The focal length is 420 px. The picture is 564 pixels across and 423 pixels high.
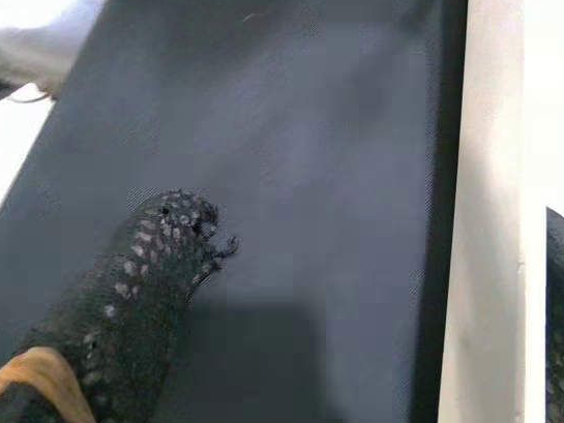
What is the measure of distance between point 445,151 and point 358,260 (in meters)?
0.037

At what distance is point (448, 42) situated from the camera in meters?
0.117

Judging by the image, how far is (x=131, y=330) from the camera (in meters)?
0.067

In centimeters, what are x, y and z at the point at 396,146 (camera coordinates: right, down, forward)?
(3.0, -1.7, 11.0)

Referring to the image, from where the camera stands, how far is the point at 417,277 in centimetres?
10.1

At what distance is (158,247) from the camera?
0.077 meters

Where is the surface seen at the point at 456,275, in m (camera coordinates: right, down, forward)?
(0.038, 0.014, 0.089)

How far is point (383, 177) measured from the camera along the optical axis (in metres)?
0.108

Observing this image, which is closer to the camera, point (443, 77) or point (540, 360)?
point (540, 360)

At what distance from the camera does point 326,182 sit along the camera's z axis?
0.109 meters

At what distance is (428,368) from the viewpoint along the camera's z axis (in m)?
0.093

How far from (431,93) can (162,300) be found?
8.7 centimetres

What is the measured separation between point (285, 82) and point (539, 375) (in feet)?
0.302

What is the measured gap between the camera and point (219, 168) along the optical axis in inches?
4.44

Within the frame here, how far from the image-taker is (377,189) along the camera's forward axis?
4.22 inches

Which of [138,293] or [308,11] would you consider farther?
[308,11]

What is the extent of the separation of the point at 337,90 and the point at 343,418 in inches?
3.26

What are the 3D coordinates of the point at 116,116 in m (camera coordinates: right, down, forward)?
(-0.050, -0.029, 0.126)

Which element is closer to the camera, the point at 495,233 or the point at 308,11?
the point at 495,233

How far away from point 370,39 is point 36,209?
105 mm
